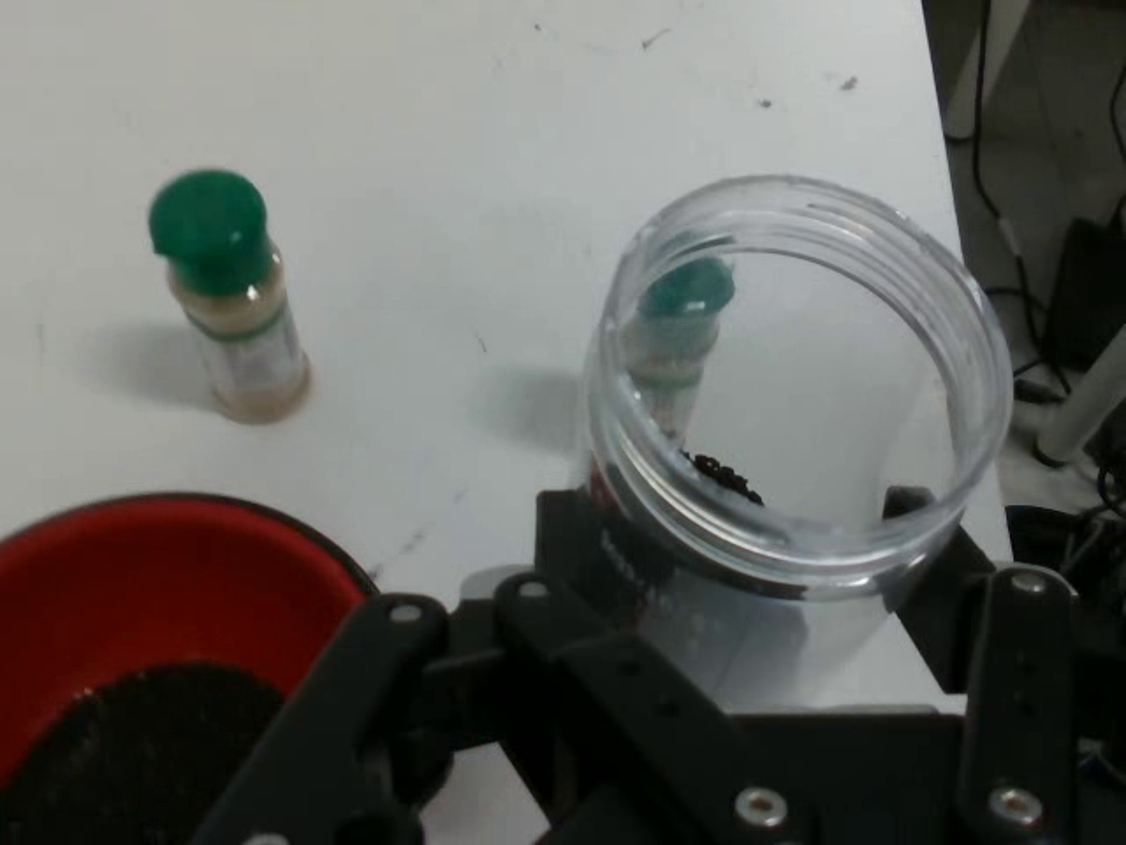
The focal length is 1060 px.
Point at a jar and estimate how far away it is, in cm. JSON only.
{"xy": [208, 212], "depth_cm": 33.6}
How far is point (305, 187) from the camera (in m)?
0.483
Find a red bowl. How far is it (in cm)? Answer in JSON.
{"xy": [118, 588], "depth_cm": 33.6}
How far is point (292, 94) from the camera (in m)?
0.514
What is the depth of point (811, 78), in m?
0.540
